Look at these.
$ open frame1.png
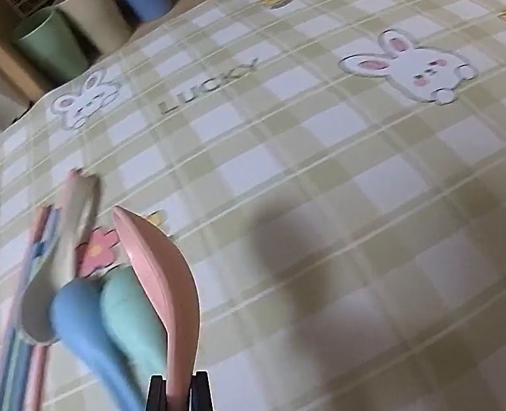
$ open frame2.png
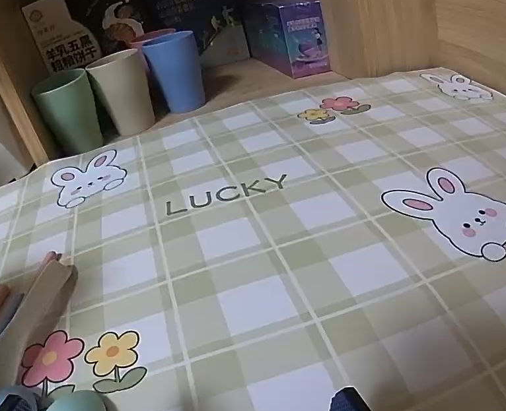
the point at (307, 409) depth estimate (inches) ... 6
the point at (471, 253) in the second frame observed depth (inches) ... 8
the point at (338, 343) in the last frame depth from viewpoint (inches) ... 7
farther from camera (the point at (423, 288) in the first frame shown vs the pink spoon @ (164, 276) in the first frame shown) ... point at (423, 288) in the first frame shown
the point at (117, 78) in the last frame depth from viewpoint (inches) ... 18
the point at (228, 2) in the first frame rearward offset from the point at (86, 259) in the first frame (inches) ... 7
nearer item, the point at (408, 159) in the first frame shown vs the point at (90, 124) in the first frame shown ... point at (408, 159) in the first frame shown
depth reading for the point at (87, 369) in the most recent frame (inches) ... 7
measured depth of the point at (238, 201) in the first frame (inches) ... 10
